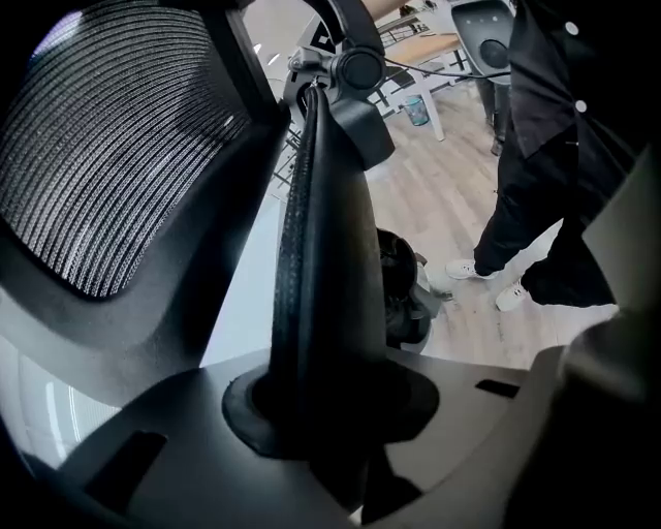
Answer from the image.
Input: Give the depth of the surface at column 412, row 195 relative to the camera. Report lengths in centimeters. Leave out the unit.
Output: 96.5
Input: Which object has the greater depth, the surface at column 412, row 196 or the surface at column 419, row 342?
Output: surface at column 412, row 196
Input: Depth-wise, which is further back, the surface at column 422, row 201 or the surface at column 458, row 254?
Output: surface at column 422, row 201
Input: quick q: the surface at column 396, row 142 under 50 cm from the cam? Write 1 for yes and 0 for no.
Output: 0
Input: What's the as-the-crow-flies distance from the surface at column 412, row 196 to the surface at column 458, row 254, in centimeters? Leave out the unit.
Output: 50.4
